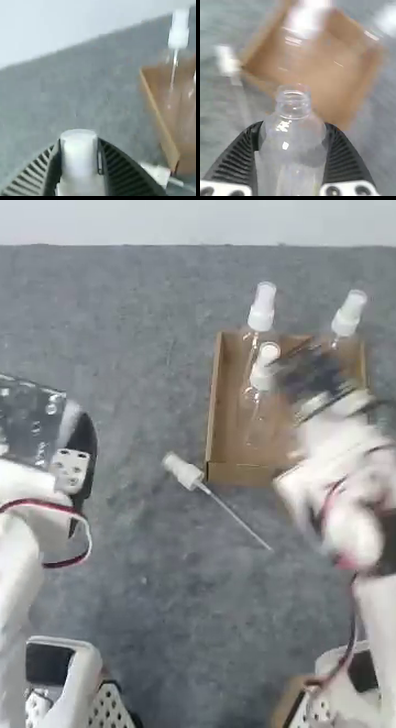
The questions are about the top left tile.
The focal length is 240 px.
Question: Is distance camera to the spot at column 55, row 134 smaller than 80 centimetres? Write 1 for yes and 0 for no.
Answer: 1

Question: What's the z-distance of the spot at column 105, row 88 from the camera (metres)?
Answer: 0.481

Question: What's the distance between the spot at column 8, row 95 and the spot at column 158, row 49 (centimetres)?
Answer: 33.8

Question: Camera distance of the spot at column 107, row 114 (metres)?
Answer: 0.440

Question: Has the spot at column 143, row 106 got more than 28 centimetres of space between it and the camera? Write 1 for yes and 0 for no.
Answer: 1

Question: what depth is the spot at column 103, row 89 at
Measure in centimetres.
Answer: 48.0

